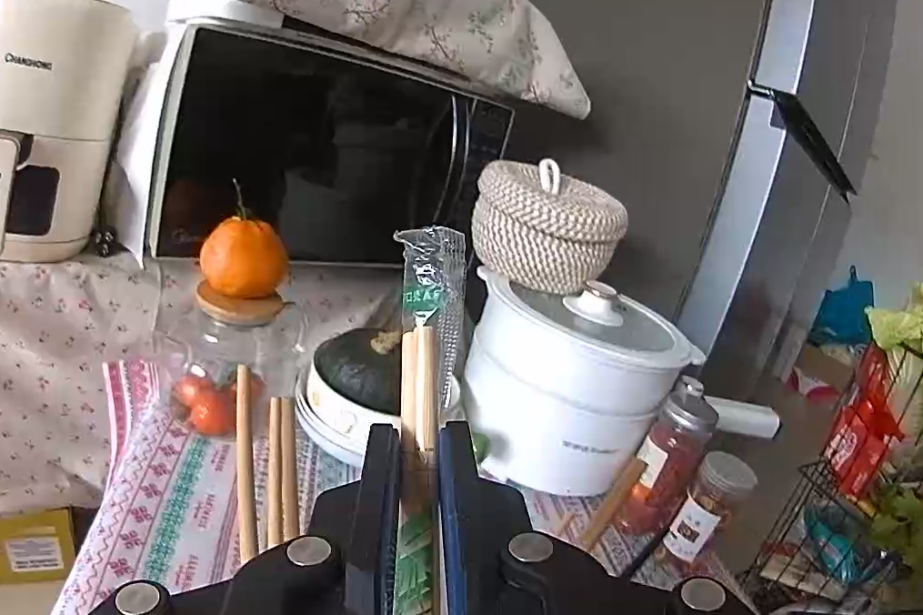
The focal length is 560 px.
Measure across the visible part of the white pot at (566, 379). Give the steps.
True size ≈ 22.3 cm
Edges: (563, 494), (595, 284)
Apparent size = sqrt((595 - 563)^2 + (494 - 284)^2) = 212 px
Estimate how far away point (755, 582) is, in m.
0.58
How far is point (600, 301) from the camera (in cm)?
57.0
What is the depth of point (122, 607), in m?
0.06
